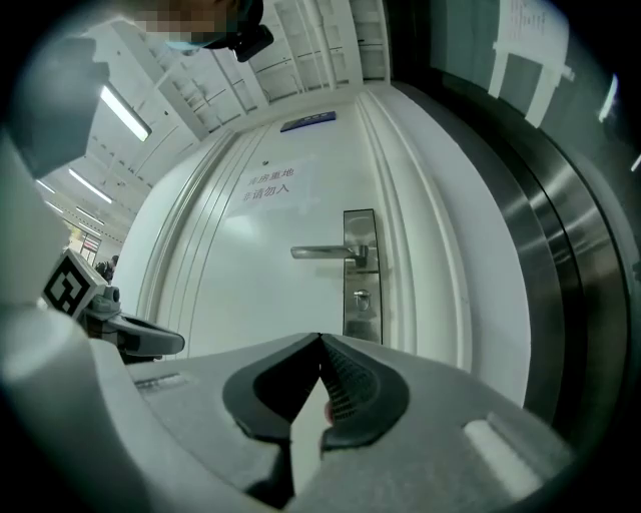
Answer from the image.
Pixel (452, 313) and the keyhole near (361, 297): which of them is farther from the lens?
the keyhole near (361, 297)
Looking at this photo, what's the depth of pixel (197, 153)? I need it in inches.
37 inches
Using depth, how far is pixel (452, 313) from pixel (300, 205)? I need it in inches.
16 inches
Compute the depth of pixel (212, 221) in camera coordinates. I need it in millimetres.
485 millimetres
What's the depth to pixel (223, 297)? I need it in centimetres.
35 centimetres
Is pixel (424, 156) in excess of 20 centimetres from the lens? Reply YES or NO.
YES
